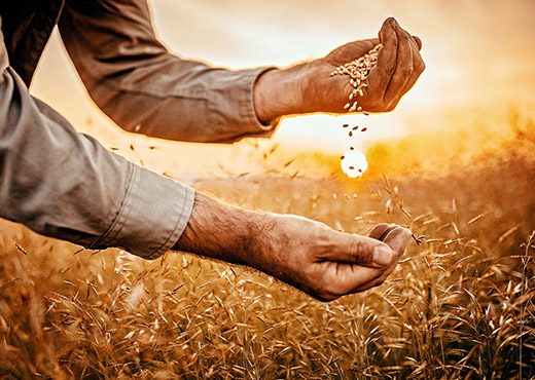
what length is the pile of grain in palm
(in inches) Digits only.
3.5
